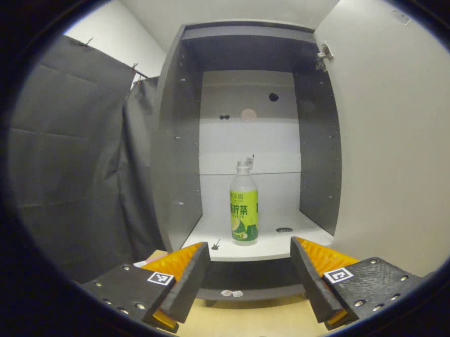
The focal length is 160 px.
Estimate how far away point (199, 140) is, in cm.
58.3
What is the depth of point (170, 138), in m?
0.332
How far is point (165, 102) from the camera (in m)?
0.284
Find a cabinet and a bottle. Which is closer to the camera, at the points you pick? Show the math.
Cabinet: pixel (243, 139), depth ≈ 59.0 cm
Bottle: pixel (243, 208), depth ≈ 34.4 cm
Comparison: 34.4 < 59.0
Closer to the camera: bottle
